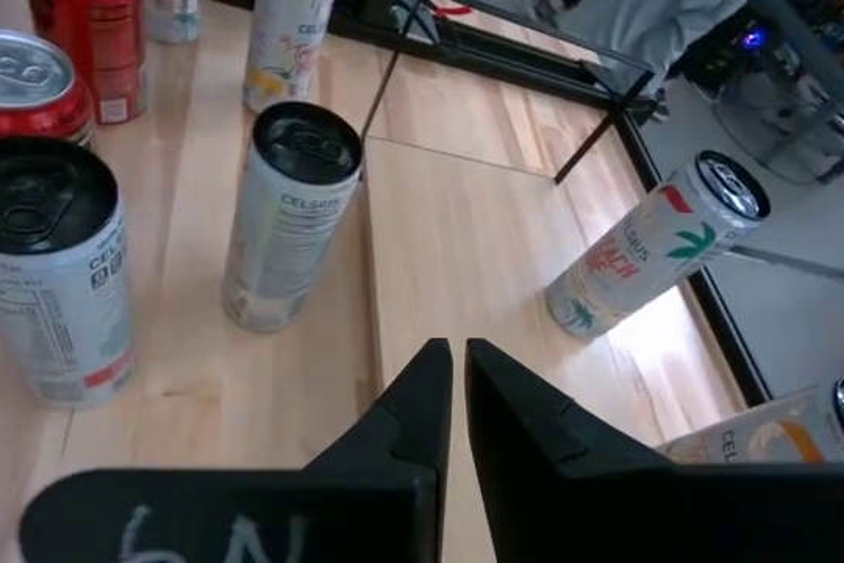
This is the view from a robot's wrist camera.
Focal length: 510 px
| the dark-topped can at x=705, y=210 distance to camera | 28.9 cm. |
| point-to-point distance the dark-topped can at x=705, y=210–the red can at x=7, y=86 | 36.5 cm. |
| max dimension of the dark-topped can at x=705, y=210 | 15.8 cm. |
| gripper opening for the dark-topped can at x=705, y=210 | 5.4 cm. |
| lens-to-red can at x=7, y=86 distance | 23.6 cm. |
